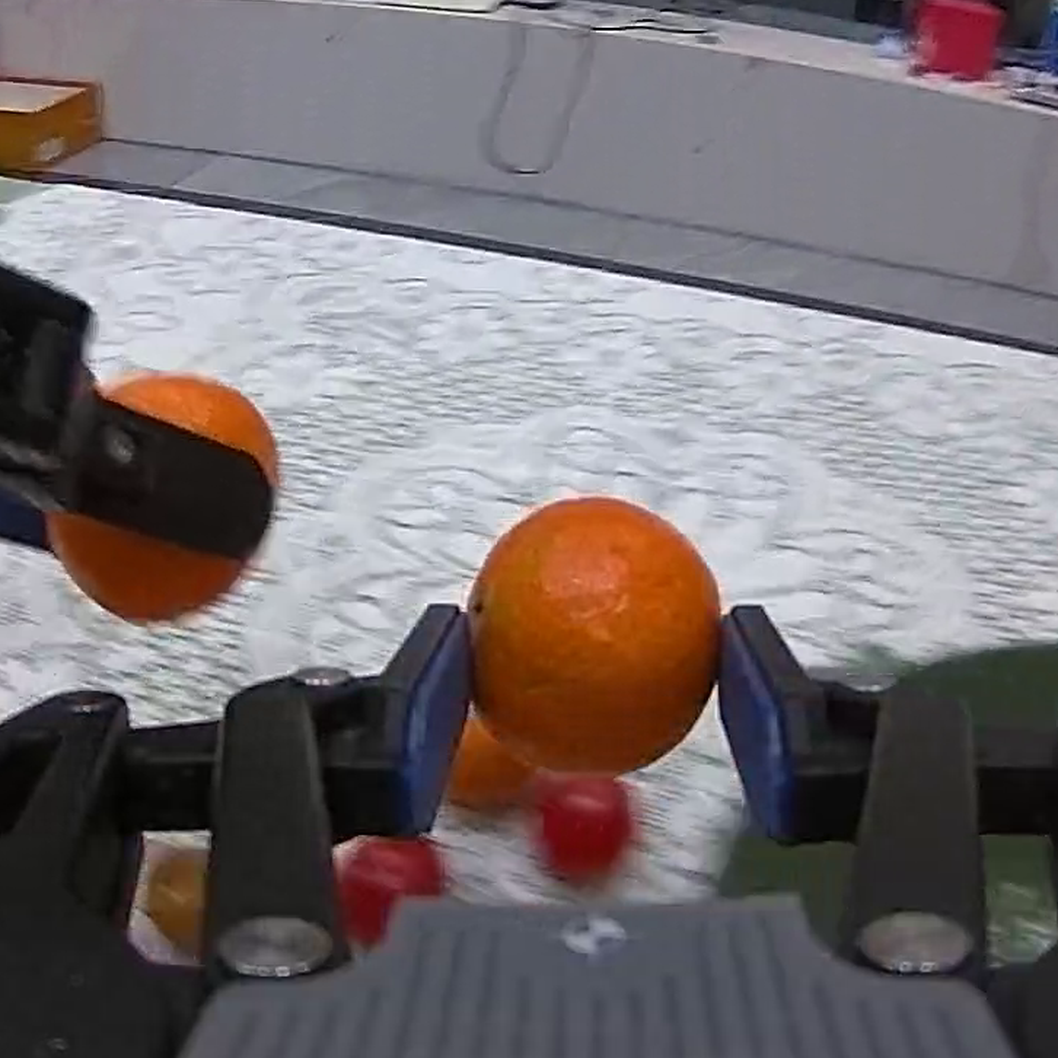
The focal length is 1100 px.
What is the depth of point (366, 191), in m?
1.847
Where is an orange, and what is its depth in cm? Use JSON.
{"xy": [593, 611], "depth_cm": 13.6}
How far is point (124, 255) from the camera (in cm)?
59.8
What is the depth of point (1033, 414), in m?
0.531
